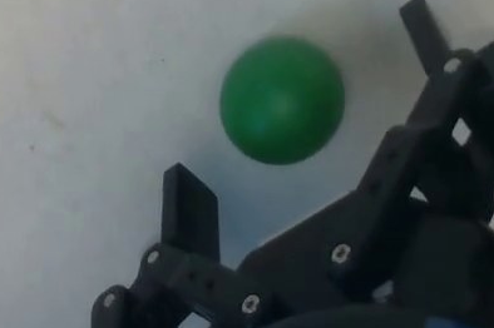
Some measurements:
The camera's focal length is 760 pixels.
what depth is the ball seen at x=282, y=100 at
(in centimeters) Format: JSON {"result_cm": 25.1}
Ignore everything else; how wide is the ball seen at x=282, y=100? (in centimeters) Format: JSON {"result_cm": 4.2}
